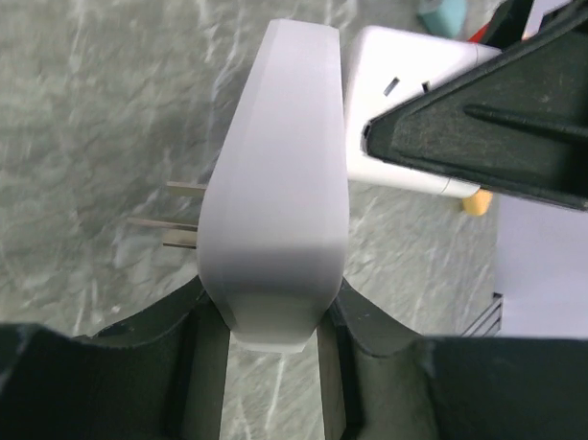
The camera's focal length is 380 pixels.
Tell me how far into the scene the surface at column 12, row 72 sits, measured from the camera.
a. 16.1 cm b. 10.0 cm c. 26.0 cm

a.

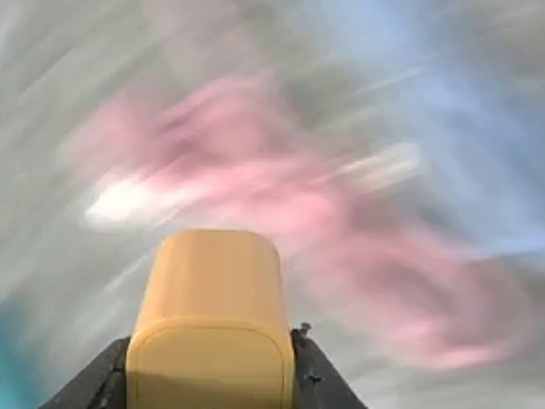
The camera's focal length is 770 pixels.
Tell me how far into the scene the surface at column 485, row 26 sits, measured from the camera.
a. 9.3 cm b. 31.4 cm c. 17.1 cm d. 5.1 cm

b.

